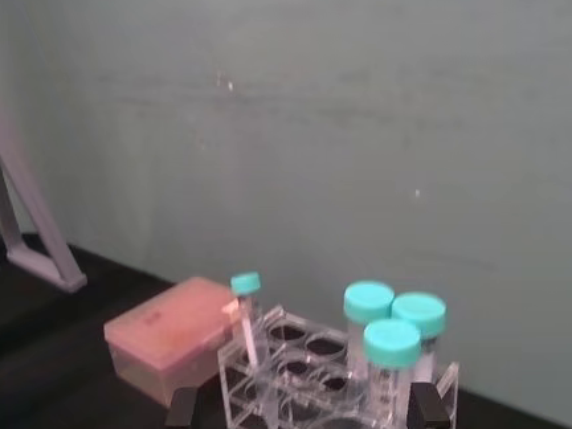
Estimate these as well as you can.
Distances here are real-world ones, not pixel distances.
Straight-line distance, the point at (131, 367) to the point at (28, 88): 1022 millimeters.
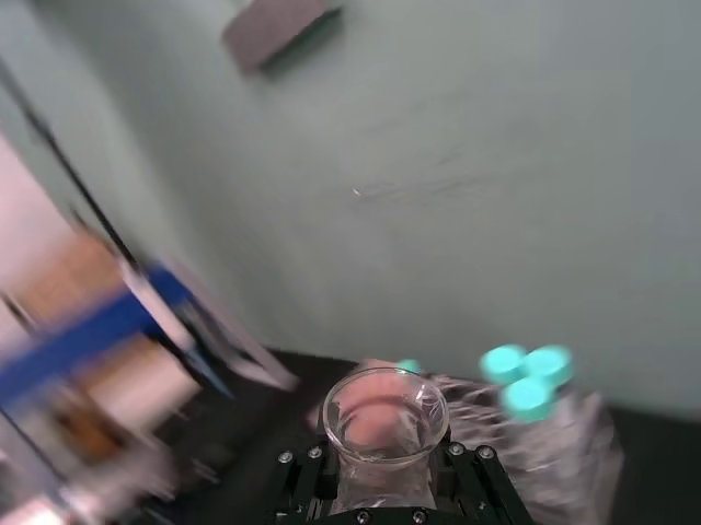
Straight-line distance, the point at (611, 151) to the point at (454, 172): 237 millimeters.
